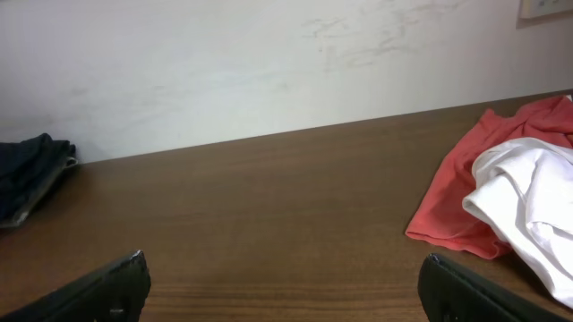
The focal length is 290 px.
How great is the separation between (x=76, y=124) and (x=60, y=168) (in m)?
0.118

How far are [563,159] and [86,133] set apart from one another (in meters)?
0.852

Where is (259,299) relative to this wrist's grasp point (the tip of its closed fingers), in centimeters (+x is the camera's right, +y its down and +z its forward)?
(-2.4, 10.4, 19.3)

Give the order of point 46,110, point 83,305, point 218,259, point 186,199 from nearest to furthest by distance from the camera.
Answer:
1. point 83,305
2. point 218,259
3. point 186,199
4. point 46,110

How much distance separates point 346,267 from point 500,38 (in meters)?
0.506

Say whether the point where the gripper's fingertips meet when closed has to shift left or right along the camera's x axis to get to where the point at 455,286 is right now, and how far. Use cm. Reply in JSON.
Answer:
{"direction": "right", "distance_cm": 4.5}

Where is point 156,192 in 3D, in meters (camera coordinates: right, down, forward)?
(-0.232, 0.060, 0.525)

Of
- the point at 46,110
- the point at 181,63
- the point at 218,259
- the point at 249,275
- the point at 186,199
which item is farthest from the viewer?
the point at 46,110

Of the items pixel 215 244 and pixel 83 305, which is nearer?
pixel 83 305

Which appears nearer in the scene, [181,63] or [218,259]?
[218,259]

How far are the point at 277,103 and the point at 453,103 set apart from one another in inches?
13.87

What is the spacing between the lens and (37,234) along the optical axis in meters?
0.485

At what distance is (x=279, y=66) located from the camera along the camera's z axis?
0.574 meters

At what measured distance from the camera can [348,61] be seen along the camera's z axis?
1.825 feet

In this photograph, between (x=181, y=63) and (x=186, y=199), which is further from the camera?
(x=181, y=63)

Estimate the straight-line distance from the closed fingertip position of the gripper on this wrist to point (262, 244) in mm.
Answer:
269

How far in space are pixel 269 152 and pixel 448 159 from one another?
30.9 centimetres

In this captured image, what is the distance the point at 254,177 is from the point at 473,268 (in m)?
0.331

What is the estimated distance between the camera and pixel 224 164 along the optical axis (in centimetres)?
56.9

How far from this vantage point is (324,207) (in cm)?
38.9

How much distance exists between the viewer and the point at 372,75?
565 millimetres

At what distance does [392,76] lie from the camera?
1.845 ft

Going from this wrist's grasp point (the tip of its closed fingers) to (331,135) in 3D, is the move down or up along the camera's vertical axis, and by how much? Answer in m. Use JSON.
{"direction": "up", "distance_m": 0.083}

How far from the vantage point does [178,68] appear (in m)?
0.594

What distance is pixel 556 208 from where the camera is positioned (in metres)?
0.235

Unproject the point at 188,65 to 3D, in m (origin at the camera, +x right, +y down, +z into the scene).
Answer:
(-0.194, -0.192, 0.589)

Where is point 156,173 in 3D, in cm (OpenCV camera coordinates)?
(-26.4, 2.7, 59.8)
